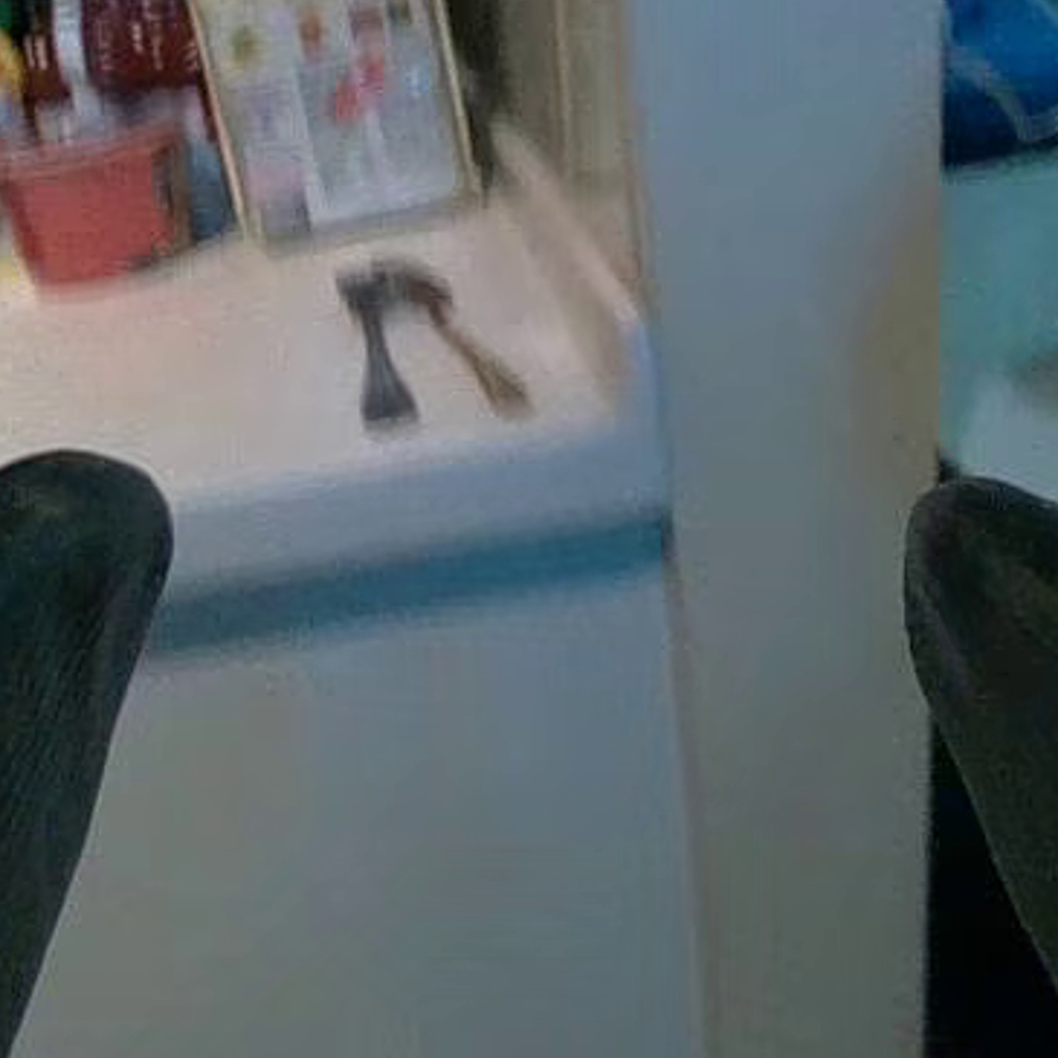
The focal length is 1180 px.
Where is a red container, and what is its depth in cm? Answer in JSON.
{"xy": [134, 227], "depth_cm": 66.9}
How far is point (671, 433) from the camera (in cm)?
39.9
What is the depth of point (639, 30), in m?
0.344
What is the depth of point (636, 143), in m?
0.361
